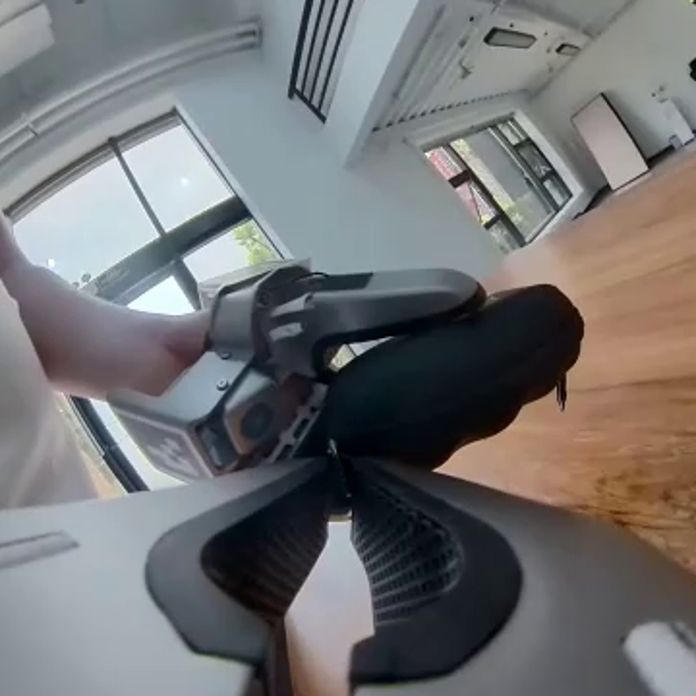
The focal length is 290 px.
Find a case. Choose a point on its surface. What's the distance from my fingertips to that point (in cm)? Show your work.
Where the fingertips would meet: at (324, 453), depth ≈ 10.7 cm
Case: at (476, 358), depth ≈ 9.8 cm
Forward = object depth - fingertip depth = 9.8 - 10.7 = -0.9 cm
Right of the fingertips ≈ 5.5 cm
Down from the fingertips ≈ -3.8 cm
Distance = √(forward² + right² + down²) = √((-0.9)² + 5.5² + (-3.8)²) = 6.7 cm
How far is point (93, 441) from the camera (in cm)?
214.6
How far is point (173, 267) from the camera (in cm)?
268.9
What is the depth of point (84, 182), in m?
2.53
